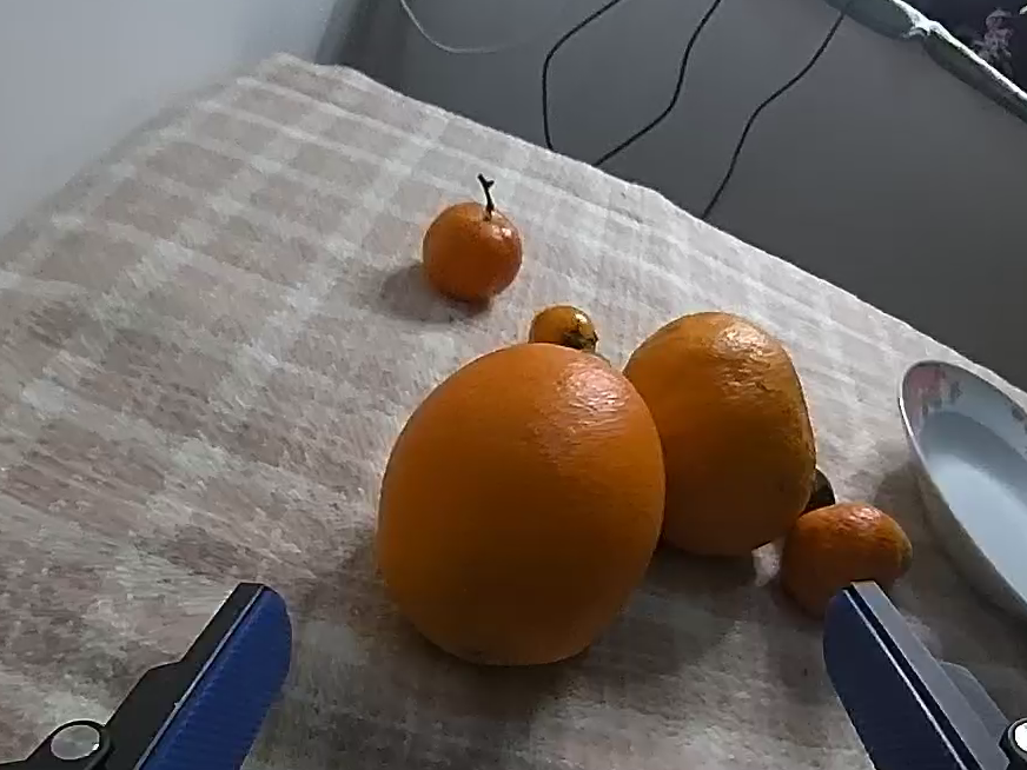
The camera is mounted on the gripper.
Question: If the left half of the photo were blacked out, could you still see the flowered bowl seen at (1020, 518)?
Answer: yes

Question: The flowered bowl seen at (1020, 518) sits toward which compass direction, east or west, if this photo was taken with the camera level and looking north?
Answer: east

